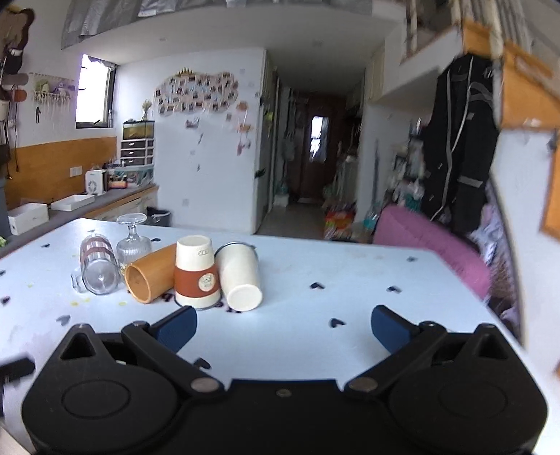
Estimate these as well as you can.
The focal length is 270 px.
distance from the cream cup near 241,276 to the pink chair near 436,250 (feet) = 2.1
foreground pick, the cream cup near 241,276 vs the pink chair near 436,250 = cream cup
3D distance between point 261,100 and the paper cup near 197,272 (feet) = 8.0
point 365,26 range from camera (feet) = 4.8
measured depth of point 183,138 (feet) = 8.4
